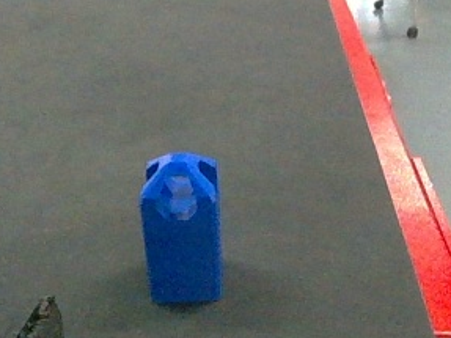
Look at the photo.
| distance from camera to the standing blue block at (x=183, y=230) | 37.9cm |
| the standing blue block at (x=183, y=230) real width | 4.6cm |
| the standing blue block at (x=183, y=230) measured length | 10.0cm |
